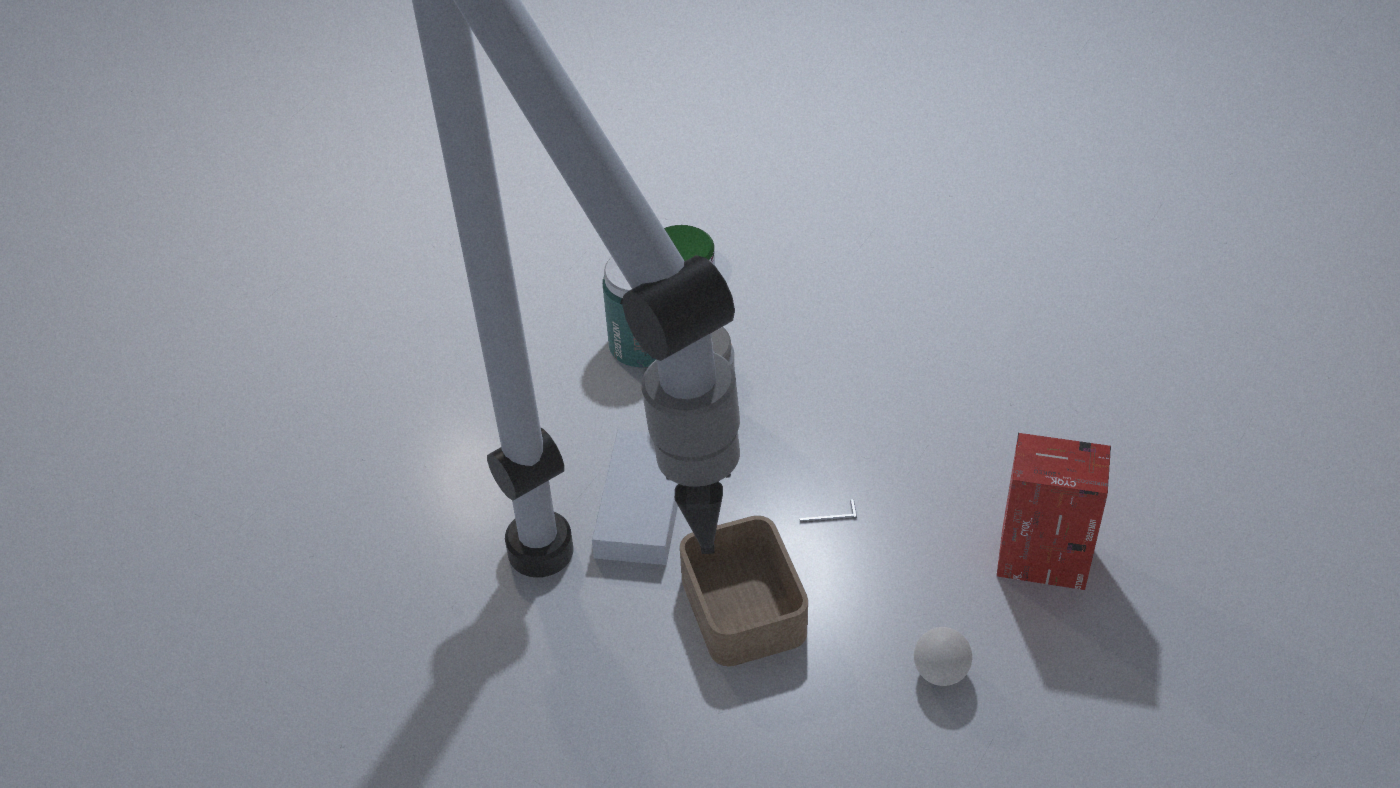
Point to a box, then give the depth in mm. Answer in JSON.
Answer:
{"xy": [1053, 510], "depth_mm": 1596}

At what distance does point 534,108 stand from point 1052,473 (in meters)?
0.696

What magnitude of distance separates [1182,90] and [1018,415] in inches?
26.21

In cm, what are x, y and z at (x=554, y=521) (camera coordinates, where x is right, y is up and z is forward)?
(-15.1, -13.2, 168.8)

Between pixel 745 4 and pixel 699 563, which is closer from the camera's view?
pixel 699 563

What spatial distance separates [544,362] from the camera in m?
1.924

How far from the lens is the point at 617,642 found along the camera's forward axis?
165.1 cm

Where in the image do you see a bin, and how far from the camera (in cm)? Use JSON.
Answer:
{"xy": [745, 592], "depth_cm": 168.5}

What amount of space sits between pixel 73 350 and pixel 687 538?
2.698 ft

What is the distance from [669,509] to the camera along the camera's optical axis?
1.725 meters

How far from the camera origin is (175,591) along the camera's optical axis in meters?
1.713

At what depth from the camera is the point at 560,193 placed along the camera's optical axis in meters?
2.133

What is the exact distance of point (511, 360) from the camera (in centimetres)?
149.4

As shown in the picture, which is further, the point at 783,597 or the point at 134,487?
the point at 134,487

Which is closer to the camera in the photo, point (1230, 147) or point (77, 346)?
point (77, 346)

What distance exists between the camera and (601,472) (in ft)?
5.924

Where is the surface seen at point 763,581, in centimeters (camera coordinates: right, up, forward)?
(6.6, -19.5, 169.4)

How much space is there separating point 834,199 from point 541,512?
67.5 centimetres

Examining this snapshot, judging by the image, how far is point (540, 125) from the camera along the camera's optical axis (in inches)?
44.68
